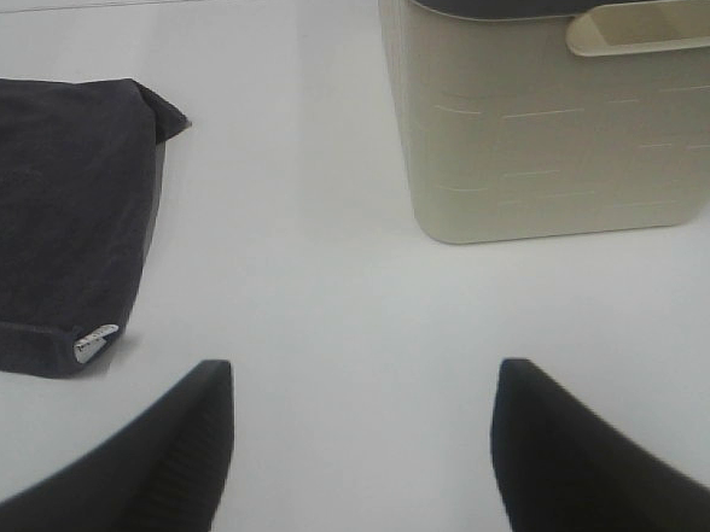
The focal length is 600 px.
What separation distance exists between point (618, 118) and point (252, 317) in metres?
0.23

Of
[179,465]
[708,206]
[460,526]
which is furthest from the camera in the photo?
[708,206]

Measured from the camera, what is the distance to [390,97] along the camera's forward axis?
1.599ft

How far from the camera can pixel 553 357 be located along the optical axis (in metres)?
0.35

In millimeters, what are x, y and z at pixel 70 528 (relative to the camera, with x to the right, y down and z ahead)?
(-30, 28, 65)

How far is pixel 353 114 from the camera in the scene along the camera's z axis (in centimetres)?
47.6

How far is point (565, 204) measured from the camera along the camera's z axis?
37.0 centimetres

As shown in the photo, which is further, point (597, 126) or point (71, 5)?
point (71, 5)

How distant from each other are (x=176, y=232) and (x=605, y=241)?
11.21 inches

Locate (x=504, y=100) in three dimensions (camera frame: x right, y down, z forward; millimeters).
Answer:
(75, -83, 300)

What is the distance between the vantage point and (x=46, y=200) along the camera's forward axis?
43.8 centimetres

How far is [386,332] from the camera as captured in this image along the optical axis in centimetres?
36.1

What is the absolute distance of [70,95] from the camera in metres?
0.49

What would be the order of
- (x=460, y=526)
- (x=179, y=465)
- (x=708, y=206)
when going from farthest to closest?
(x=708, y=206)
(x=460, y=526)
(x=179, y=465)

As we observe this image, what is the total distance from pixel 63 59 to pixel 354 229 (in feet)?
1.02

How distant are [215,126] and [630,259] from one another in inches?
12.37

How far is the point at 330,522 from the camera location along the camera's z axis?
299 mm

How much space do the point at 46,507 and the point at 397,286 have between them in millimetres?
316

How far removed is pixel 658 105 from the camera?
0.31 m

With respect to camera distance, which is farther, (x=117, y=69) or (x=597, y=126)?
(x=117, y=69)

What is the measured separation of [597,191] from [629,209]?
0.03 meters

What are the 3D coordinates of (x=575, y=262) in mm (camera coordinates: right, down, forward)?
(142, -2, 388)

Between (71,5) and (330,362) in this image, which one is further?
(71,5)
